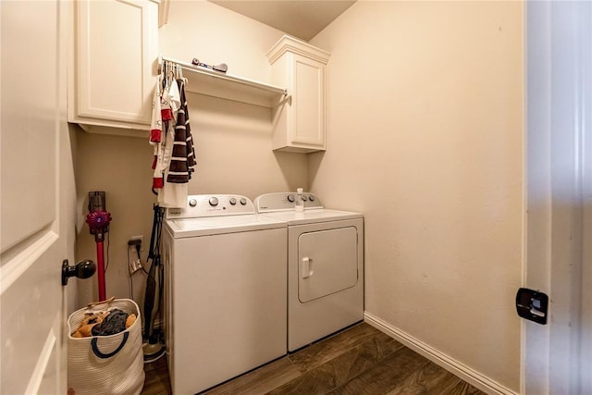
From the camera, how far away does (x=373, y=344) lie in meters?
1.73

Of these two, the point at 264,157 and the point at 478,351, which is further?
the point at 264,157

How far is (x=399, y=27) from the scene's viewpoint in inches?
69.0

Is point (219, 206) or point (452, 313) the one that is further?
point (219, 206)

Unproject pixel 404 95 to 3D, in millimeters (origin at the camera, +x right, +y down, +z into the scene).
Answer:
(756, -707, 1722)

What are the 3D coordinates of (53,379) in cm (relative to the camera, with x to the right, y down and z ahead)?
(-50, 38, 51)

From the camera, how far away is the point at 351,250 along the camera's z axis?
76.2 inches

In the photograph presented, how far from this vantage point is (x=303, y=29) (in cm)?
249

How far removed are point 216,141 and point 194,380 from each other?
169 cm

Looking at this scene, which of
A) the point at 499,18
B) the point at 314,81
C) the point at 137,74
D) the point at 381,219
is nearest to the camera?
the point at 499,18

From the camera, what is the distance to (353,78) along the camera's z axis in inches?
83.2

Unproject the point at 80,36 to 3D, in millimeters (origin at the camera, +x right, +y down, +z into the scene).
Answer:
(-1203, -900, 1385)

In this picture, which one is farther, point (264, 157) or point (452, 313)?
point (264, 157)

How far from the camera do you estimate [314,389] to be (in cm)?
135

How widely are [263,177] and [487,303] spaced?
1.89m

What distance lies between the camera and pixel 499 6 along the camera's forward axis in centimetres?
127

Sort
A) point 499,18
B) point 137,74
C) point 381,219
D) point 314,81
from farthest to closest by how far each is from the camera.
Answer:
point 314,81 > point 381,219 > point 137,74 > point 499,18

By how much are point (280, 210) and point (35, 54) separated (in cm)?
182

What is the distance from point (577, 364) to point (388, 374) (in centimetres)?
136

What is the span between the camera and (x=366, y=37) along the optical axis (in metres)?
2.00

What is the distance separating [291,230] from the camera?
64.2 inches

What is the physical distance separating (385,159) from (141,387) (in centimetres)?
205

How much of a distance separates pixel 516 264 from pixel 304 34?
264cm
